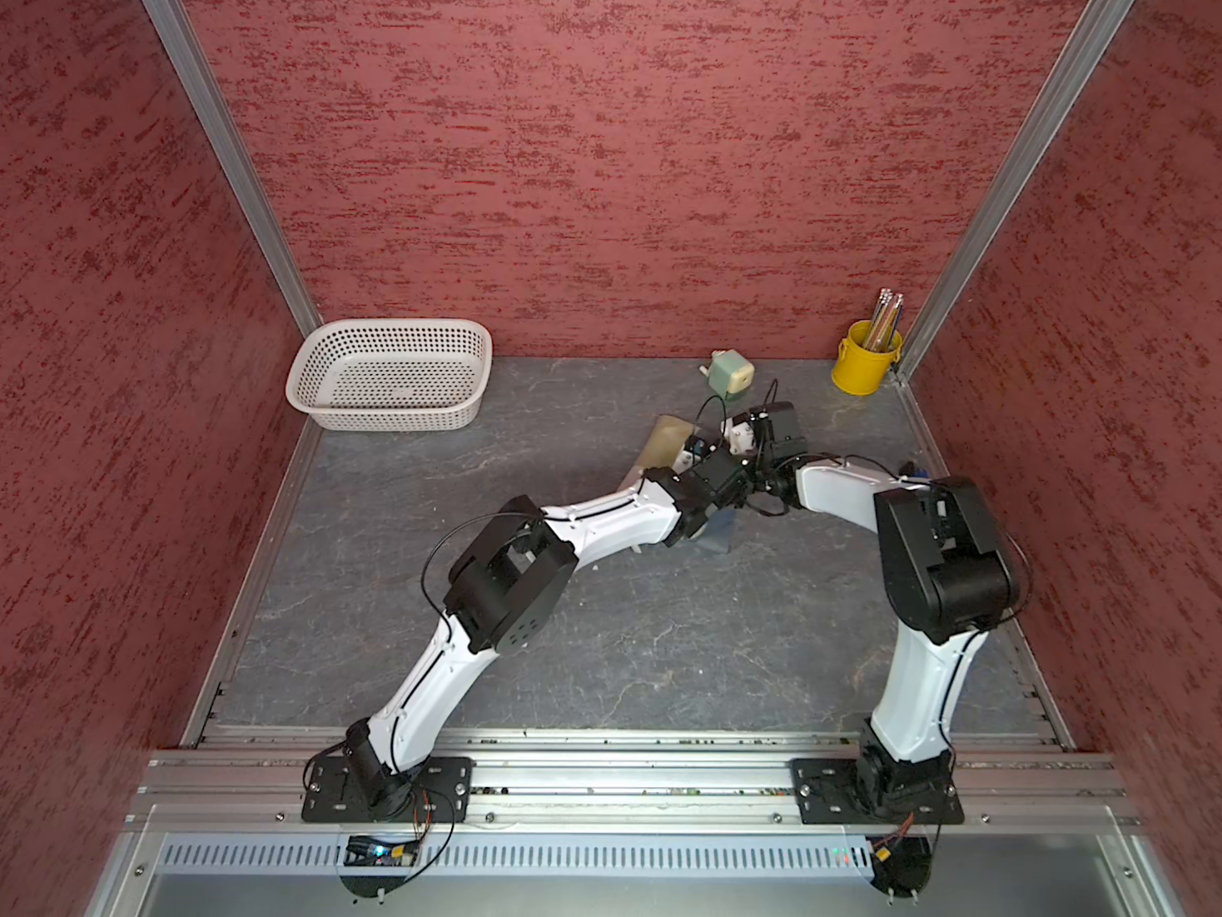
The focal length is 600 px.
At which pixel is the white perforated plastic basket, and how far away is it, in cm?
(421, 371), 121.1 cm
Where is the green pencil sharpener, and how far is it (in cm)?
(728, 374), 112.6 cm
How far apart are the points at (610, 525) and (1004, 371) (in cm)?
77.4
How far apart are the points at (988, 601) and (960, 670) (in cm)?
8.8
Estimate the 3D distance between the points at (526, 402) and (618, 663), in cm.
51.5
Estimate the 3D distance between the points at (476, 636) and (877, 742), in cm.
46.2
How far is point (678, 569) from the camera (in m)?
0.950
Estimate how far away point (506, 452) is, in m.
1.086
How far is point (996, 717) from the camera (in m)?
0.820
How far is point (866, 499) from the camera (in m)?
0.619
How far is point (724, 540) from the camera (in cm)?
97.7
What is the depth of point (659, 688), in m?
0.837
